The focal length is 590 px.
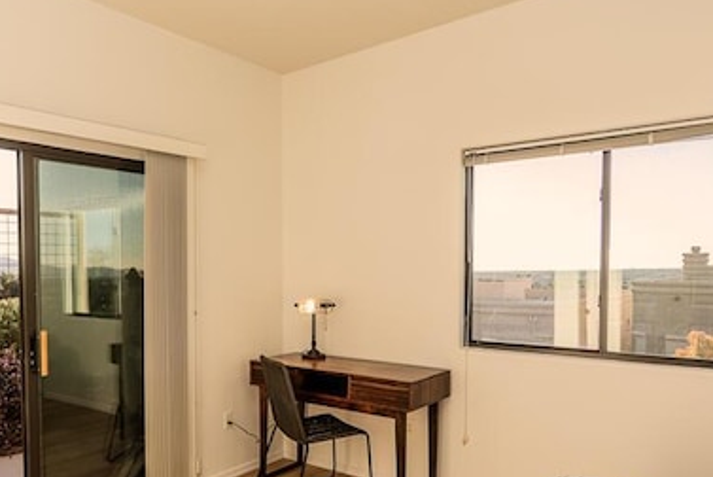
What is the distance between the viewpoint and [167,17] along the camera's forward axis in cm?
336

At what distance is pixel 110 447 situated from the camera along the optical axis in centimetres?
310

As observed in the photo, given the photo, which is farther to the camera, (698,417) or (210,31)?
(210,31)

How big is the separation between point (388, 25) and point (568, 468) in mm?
2710

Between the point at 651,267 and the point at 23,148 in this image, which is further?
the point at 651,267

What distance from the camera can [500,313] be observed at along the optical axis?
11.9 ft

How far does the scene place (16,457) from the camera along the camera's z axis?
3.95 meters

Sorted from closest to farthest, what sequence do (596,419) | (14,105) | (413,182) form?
1. (14,105)
2. (596,419)
3. (413,182)

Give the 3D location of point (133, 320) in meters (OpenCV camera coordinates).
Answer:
(-1.31, 0.48, 3.26)

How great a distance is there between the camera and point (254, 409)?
13.3 feet

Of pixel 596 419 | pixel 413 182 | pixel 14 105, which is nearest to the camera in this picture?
pixel 14 105

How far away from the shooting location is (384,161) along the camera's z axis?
395cm

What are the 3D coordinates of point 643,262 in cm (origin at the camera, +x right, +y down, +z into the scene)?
(143, 14, 325)

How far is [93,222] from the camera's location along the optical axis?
308cm

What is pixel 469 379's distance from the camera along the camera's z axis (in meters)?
3.57

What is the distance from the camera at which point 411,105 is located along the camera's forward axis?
387 centimetres

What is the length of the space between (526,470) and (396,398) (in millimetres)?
859

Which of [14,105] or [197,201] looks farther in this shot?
[197,201]

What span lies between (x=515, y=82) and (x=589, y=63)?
0.37 m

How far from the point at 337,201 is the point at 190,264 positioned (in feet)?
3.72

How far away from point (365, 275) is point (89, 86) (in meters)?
2.05

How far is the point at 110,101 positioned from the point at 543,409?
9.63 ft

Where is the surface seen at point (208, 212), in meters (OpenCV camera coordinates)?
(-0.97, -0.16, 3.76)
